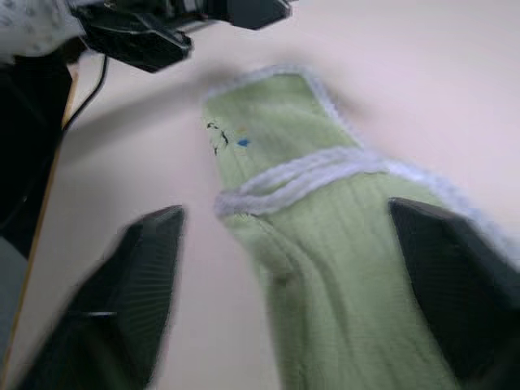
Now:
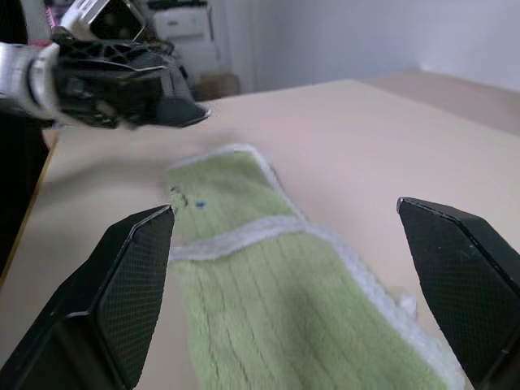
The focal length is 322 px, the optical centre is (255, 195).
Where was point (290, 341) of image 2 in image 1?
[377, 315]
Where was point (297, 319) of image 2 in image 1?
[384, 286]
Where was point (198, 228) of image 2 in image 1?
[246, 171]
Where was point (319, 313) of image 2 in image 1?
hidden
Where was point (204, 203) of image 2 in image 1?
[248, 141]
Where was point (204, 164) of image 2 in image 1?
[244, 93]
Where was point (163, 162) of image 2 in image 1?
[197, 94]
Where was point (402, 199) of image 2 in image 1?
on the gripper
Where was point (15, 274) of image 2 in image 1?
[52, 229]
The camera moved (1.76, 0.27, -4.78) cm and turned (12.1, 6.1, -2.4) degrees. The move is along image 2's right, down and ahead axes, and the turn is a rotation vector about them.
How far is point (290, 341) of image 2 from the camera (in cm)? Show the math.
In image 1: (377, 315)
Lens distortion: small
Without the rotation = (377, 315) rotated by (-12.1, -6.1, 2.4) degrees = (343, 399)
Shift in y = 399 - 341 = 58 px
Pixels from centre = 399 - 195 = 204 px
Depth = (focal length * move down - pixels from centre * move ahead) / shift = (322 * 0.27 - 204 * (-4.78)) / 58 = (86.94 - (-975.12)) / 58 = 1062.06 / 58 = 18.3 cm
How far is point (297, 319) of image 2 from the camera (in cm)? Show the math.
In image 1: (384, 286)
Lens distortion: small
Without the rotation = (384, 286) rotated by (-12.1, -6.1, 2.4) degrees = (349, 365)
Shift in x = 349 - 297 = 52 px
Pixels from centre = 349 - 255 = 94 px
Depth = (focal length * move right - pixels from centre * move ahead) / shift = (322 * 1.76 - 94 * (-4.78)) / 52 = (566.72 - (-449.32)) / 52 = 1016.04 / 52 = 19.5 cm
